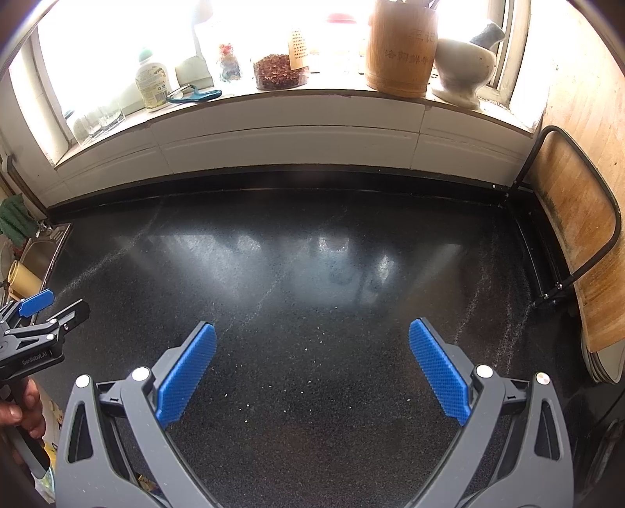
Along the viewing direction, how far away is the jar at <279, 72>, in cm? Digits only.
25.0
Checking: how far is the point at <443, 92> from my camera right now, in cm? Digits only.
24.3
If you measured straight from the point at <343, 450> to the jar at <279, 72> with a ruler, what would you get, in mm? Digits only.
469
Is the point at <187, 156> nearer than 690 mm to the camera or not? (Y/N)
Y
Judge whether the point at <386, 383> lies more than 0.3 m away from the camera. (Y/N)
N
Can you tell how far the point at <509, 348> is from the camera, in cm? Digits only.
23.5
